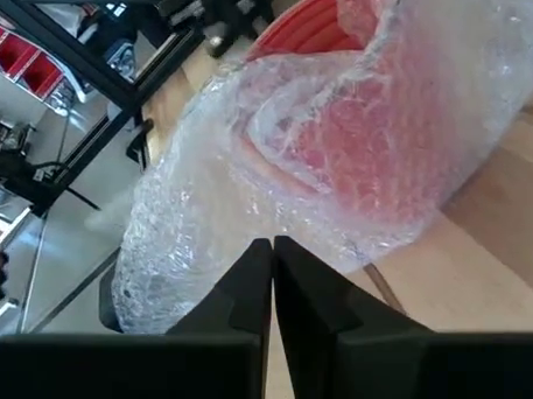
fingertips to the bubble wrap at x=329, y=142 under 3 inches?
1: Yes
2: No
=> 1: Yes
